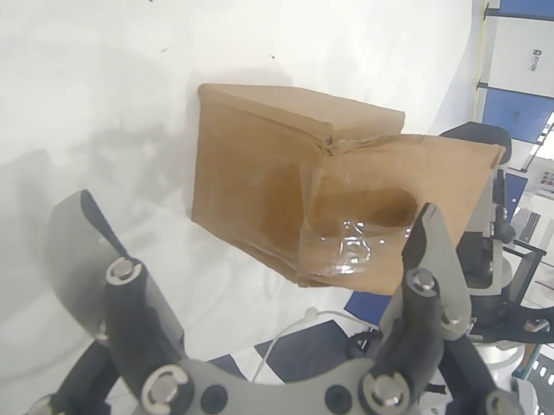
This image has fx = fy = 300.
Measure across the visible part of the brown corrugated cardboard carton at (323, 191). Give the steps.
Physical size ≈ 14.2 cm
Edges: (196, 162), (465, 224)
Size in pixels = √((465 − 196)² + (224 − 162)²) = 276 px
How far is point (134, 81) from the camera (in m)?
0.124
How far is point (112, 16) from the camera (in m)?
0.109
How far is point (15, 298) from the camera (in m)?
0.117
